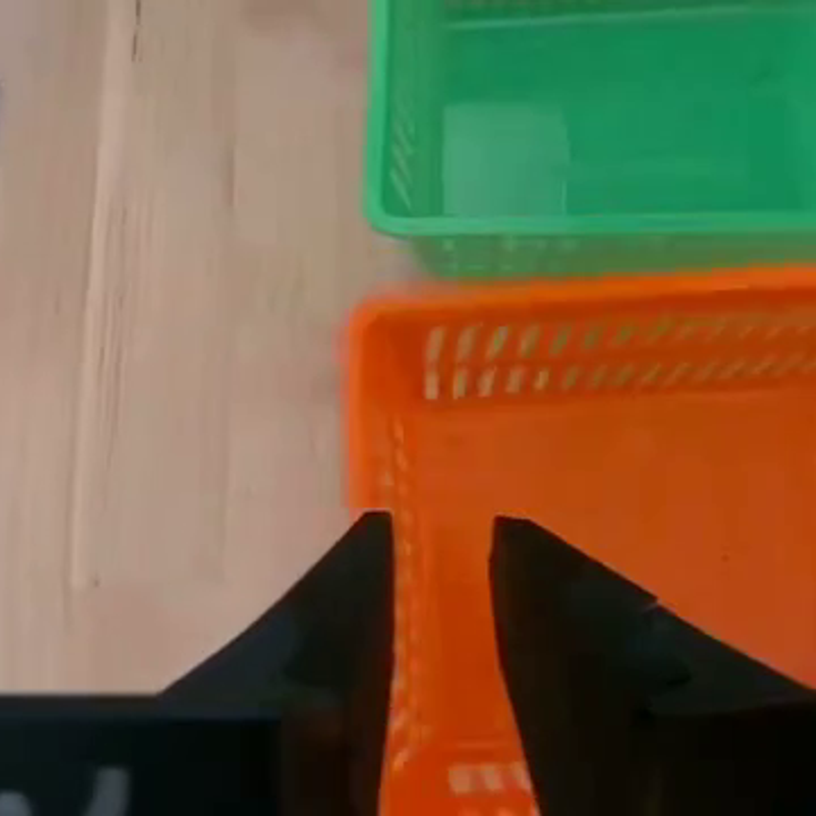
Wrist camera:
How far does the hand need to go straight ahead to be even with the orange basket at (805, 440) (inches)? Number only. 3.1
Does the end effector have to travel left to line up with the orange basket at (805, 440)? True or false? False
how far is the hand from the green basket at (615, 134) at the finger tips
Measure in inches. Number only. 6.3
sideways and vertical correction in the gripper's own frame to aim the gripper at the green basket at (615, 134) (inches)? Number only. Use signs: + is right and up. [2.3, 2.2]
